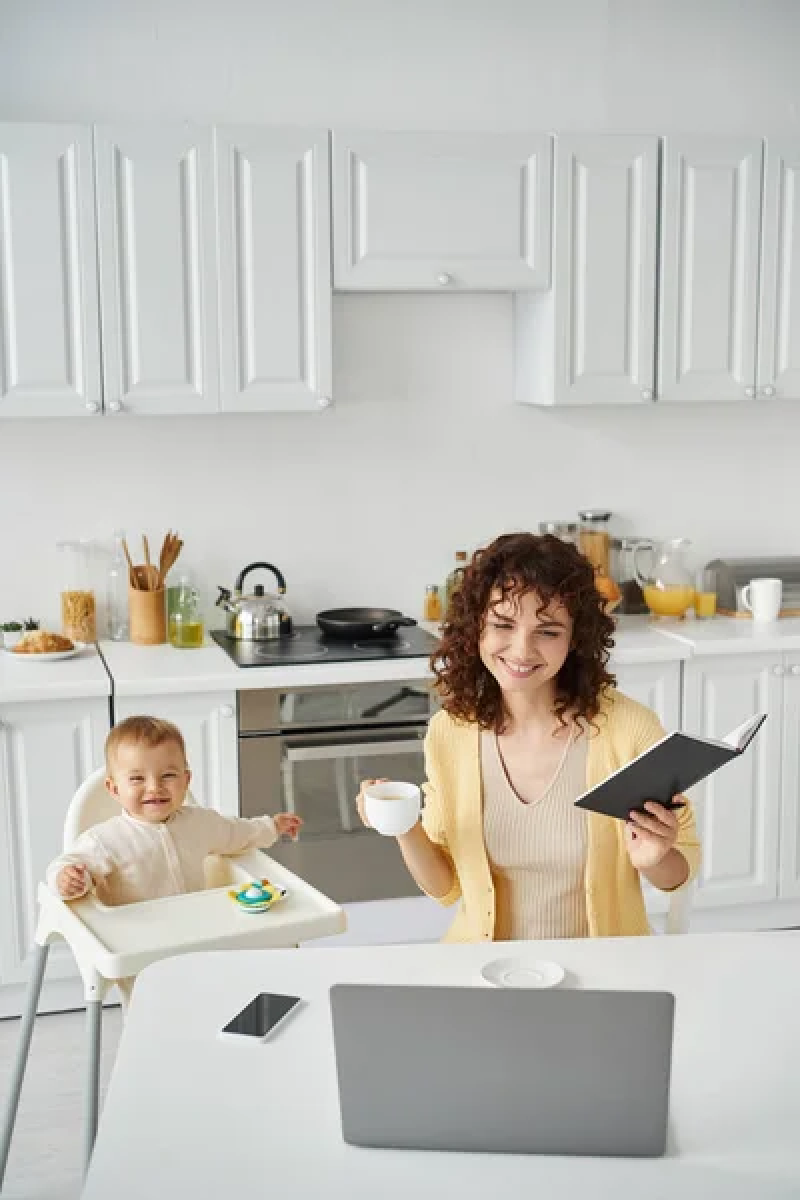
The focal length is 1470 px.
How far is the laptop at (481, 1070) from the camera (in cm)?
151.6
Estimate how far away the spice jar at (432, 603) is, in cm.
428.9
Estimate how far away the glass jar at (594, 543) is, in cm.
435.9
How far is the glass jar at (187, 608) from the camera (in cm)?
394.3
